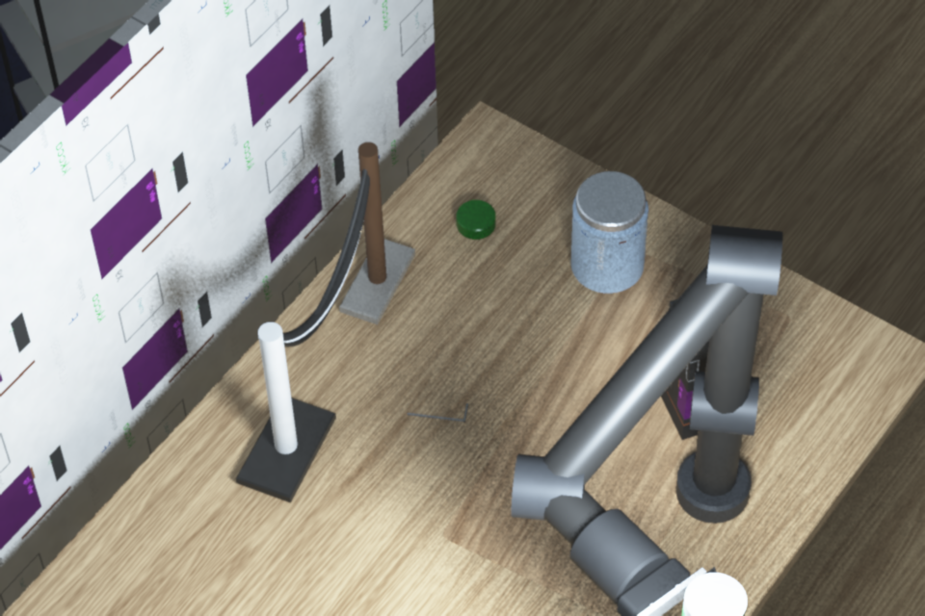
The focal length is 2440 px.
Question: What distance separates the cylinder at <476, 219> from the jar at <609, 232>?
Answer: 0.21 meters

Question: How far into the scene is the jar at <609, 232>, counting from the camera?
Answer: 2.89 meters

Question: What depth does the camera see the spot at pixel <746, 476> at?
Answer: 2.79 meters

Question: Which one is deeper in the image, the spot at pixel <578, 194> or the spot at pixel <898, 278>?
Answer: the spot at pixel <898, 278>

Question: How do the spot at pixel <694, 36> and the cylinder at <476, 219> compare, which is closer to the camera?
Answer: the cylinder at <476, 219>

